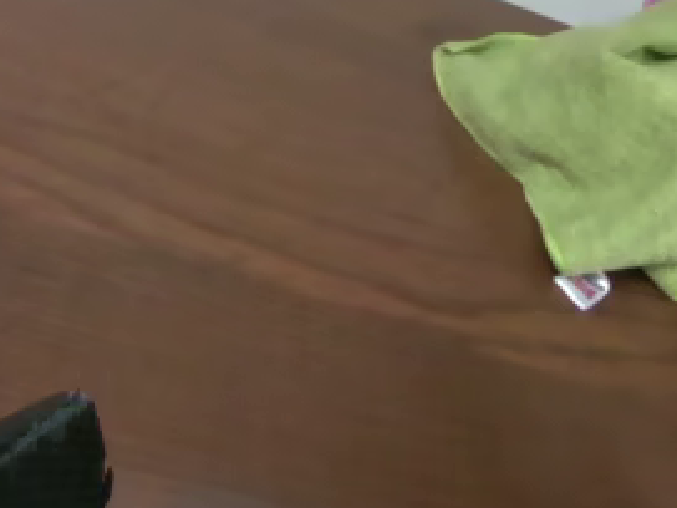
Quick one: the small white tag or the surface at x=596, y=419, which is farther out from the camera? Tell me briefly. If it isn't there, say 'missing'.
the small white tag
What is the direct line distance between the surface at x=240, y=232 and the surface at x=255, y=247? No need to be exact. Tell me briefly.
It's about 1 centimetre.
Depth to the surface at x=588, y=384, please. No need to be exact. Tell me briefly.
Around 34 centimetres.
